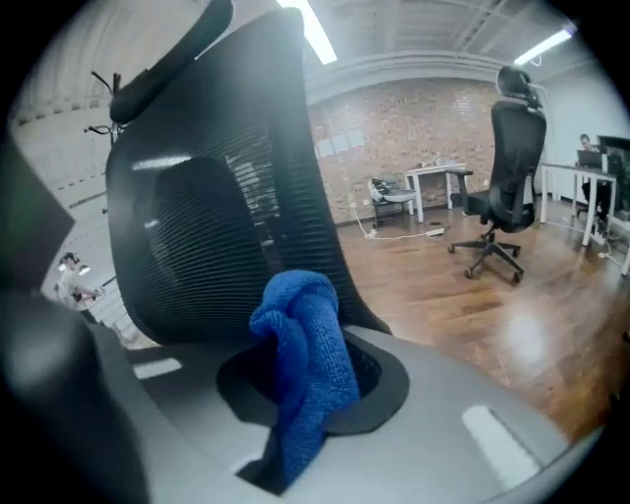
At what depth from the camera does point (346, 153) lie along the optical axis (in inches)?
83.78

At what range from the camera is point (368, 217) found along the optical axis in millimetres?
2405

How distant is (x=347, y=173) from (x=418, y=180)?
1.144 m

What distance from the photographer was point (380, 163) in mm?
2030

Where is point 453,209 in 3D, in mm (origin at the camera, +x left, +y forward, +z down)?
(-2187, 1837, -658)

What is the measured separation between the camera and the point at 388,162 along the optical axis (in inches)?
78.16

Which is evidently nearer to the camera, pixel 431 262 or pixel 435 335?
pixel 435 335

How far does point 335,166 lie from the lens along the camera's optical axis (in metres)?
2.265

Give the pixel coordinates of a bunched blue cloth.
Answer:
(300, 363)

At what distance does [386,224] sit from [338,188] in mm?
1008

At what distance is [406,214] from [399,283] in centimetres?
169.1

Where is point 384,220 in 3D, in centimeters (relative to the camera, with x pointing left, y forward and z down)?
(-107.7, 222.6, -48.2)

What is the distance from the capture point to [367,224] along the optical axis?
223.7 centimetres

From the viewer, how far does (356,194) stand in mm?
2328

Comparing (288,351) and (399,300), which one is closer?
(288,351)

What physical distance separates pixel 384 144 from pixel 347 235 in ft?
5.149

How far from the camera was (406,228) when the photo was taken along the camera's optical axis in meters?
1.719

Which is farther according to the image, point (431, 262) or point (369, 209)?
point (369, 209)
